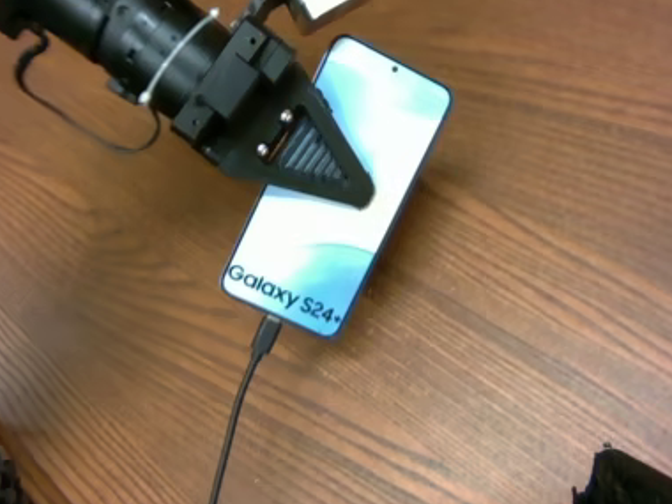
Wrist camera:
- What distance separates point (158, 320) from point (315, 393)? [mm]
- 144 millimetres.
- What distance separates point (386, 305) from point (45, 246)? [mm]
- 321 millimetres.
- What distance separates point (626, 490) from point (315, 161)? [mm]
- 254 millimetres.
